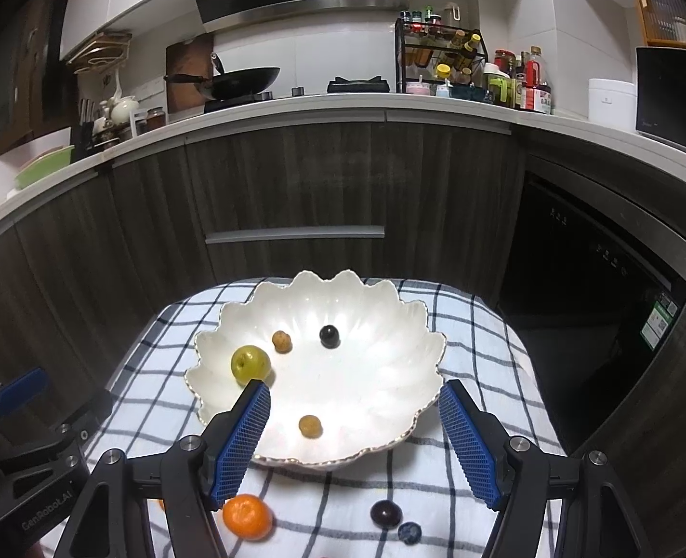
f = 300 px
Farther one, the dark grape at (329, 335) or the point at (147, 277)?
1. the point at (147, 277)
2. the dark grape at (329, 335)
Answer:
1. the point at (147, 277)
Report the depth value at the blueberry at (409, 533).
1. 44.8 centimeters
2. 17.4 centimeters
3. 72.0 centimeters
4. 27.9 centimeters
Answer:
2. 17.4 centimeters
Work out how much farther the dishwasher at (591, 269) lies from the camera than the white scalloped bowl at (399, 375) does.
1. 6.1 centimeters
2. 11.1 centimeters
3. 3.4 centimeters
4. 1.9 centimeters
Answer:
2. 11.1 centimeters
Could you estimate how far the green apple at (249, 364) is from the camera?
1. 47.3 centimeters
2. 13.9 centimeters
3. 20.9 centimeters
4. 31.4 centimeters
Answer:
4. 31.4 centimeters
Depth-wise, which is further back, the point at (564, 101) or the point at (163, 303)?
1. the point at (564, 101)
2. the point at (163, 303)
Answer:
2. the point at (163, 303)
